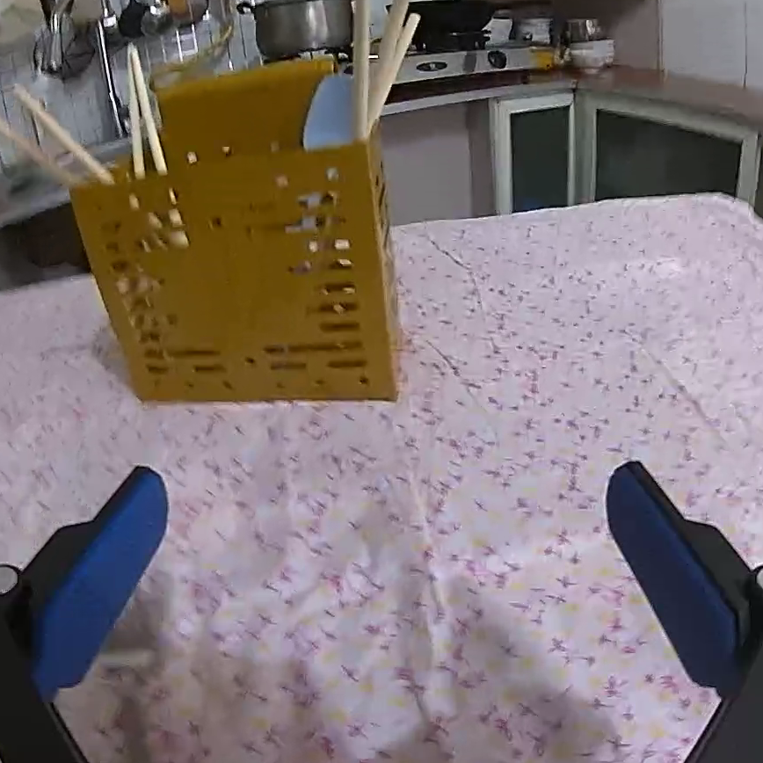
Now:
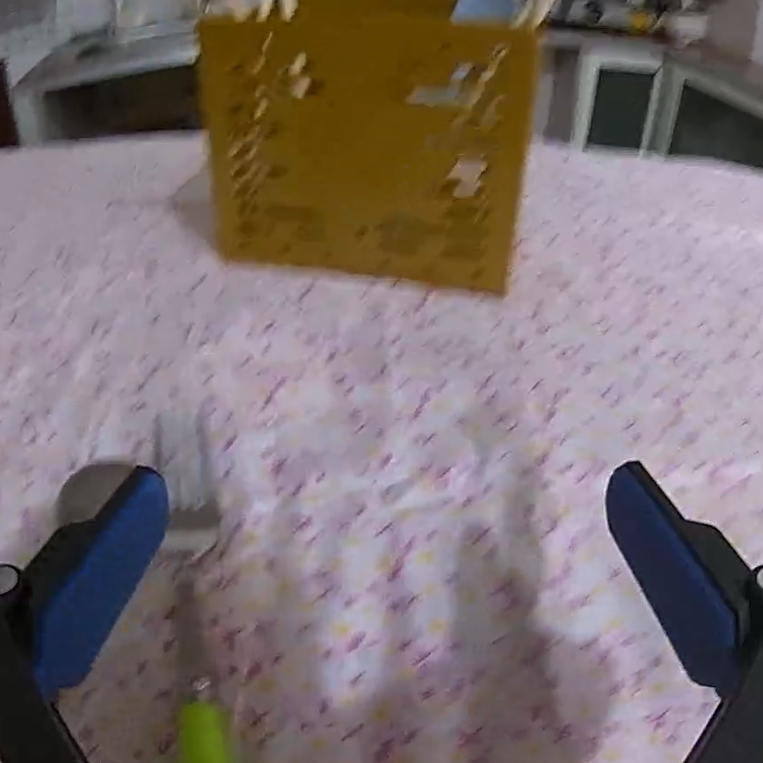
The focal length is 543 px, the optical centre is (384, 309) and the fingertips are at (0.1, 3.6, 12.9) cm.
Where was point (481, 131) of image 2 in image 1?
[338, 248]
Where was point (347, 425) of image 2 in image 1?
[252, 545]
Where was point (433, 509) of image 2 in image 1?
[332, 612]
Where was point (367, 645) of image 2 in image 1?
[281, 736]
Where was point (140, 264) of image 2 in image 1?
[71, 412]
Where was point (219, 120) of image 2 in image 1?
[107, 277]
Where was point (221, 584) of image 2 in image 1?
[158, 695]
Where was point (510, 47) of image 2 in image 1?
[342, 166]
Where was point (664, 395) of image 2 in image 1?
[560, 461]
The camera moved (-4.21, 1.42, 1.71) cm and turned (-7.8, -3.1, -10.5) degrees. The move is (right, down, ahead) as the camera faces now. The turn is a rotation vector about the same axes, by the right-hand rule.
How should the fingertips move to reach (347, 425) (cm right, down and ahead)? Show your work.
Same point in image 1: (252, 545)
Lens distortion: too large to triangulate
Depth ≈ 19.6 cm
Right of the camera = (x − centre x) × depth ÷ focal length = (347 − 384) × 19.6 ÷ 543 = -1.3 cm
Down from the camera = (y − centre y) × depth ÷ focal length = (425 − 309) × 19.6 ÷ 543 = 4.2 cm
From the fingertips = (right, down, depth) − fingertips = (-1.3, 4.2, 19.6) − (0.1, 3.6, 12.9) = (-1.4, 0.6, 6.7) cm
If I closed now, would that point be between the fingertips? no
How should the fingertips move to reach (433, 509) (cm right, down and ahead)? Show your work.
Same point in image 1: (332, 612)
Lens distortion: too large to triangulate
Depth ≈ 16.7 cm
Right of the camera ≈ 1.6 cm
Down from the camera ≈ 6.5 cm
From the fingertips = (right, down, depth) − fingertips = (1.6, 6.5, 16.7) − (0.1, 3.6, 12.9) = (1.5, 2.9, 3.8) cm
If I closed now, would that point be between the fingertips? no
